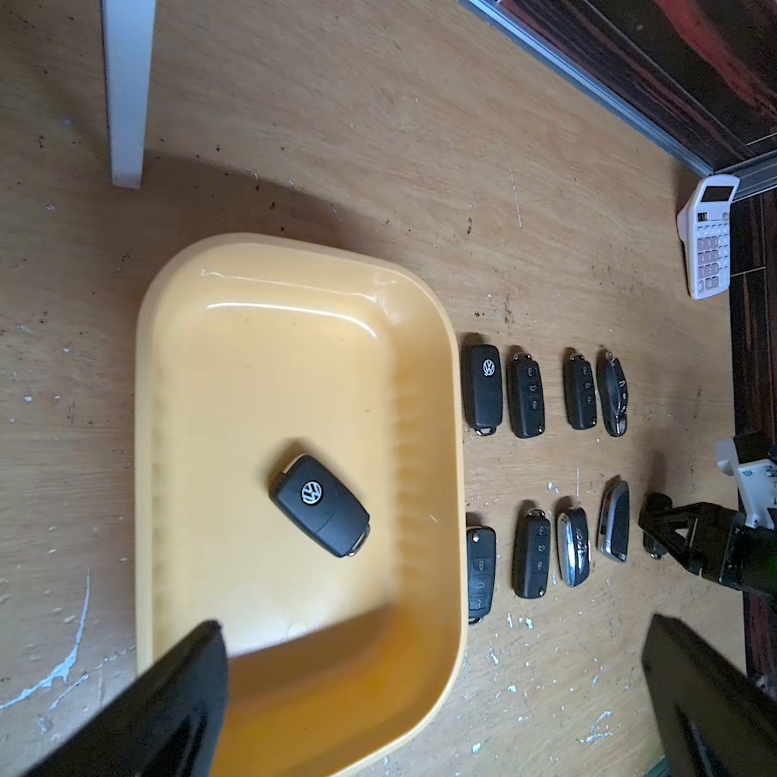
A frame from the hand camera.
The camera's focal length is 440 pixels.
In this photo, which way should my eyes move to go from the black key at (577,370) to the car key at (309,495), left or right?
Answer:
left
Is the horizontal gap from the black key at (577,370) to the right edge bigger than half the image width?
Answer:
no
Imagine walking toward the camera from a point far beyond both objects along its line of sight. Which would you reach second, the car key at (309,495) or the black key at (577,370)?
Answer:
the car key
